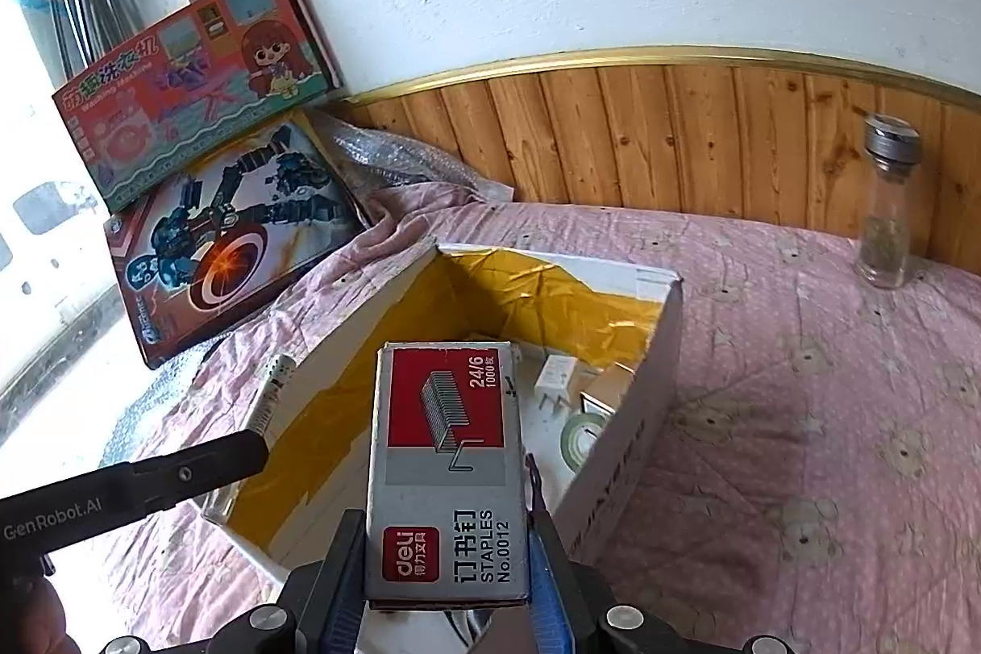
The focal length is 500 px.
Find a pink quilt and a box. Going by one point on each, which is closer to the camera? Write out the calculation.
Pink quilt: at (868, 483), depth ≈ 26.1 cm
Box: at (446, 483), depth ≈ 11.6 cm
Comparison: 11.6 < 26.1
Answer: box
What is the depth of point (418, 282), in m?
0.432
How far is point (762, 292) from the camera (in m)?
0.437
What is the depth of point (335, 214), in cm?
75.2
